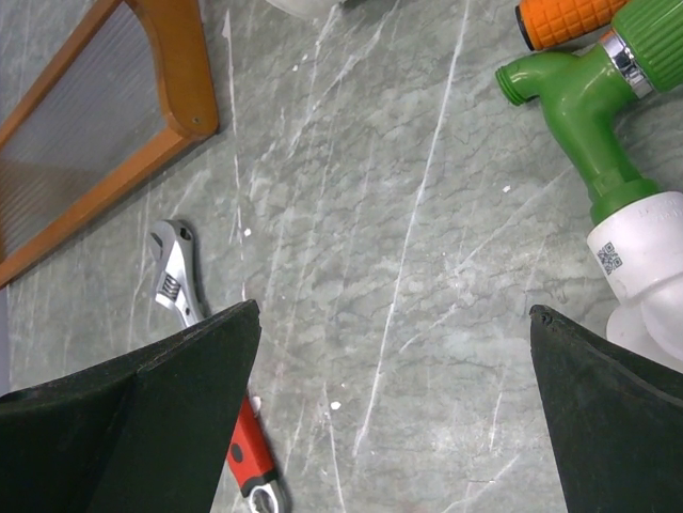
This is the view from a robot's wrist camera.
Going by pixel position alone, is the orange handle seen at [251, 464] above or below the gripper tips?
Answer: below
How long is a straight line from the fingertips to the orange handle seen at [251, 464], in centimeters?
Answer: 23.7 cm
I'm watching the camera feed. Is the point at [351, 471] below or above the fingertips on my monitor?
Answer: below
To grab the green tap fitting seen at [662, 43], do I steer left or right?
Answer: right
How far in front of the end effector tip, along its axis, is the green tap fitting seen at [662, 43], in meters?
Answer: 0.083 m
